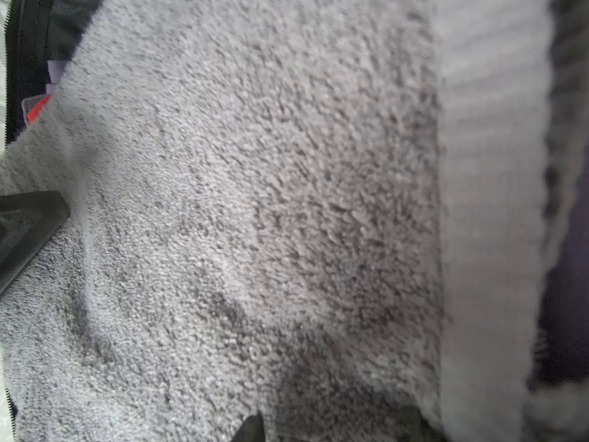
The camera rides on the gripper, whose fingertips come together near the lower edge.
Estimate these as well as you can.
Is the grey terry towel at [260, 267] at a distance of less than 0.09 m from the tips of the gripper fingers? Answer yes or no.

Yes.

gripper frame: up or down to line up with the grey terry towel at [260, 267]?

Up.

